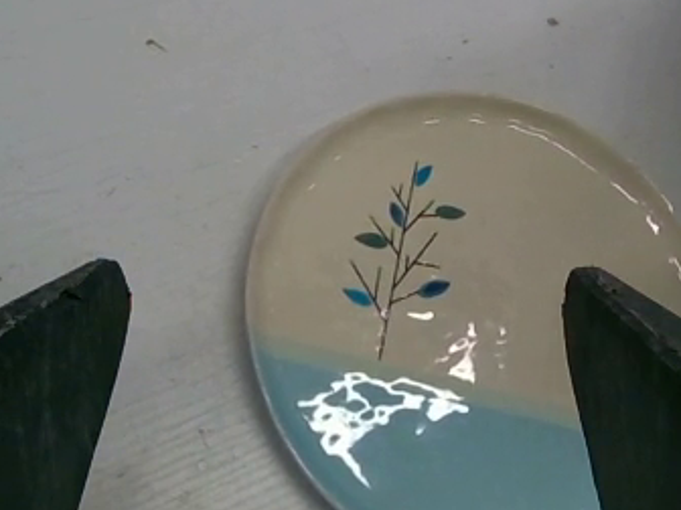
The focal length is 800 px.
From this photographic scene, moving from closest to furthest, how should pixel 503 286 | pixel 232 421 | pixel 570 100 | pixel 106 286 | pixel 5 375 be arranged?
1. pixel 5 375
2. pixel 106 286
3. pixel 232 421
4. pixel 503 286
5. pixel 570 100

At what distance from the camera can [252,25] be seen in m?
0.369

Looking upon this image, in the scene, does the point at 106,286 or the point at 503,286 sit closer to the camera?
the point at 106,286

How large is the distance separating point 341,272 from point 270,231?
0.033 m

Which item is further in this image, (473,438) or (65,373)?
(473,438)

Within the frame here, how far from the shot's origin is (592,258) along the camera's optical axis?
13.75 inches

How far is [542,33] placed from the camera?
0.407 m

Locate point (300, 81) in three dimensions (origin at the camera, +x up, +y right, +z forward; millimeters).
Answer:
(80, -18, 362)

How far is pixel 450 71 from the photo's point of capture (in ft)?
1.255

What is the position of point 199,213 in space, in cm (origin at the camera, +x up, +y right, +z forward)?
(1.7, -5.7, 32.6)

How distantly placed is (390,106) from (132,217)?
12.1cm

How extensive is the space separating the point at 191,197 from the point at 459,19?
170 mm

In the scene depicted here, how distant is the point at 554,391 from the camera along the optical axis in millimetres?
320

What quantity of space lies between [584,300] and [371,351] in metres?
0.181

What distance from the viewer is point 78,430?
132 millimetres

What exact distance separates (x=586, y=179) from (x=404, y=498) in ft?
0.557

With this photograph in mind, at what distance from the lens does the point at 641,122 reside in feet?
1.299

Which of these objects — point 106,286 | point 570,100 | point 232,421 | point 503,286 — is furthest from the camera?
point 570,100

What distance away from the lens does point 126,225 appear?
31.7 cm

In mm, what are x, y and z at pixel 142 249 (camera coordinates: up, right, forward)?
(2, -77, 315)

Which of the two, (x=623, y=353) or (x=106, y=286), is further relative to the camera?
(x=106, y=286)

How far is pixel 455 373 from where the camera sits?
314mm

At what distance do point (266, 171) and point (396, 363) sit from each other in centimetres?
9.8
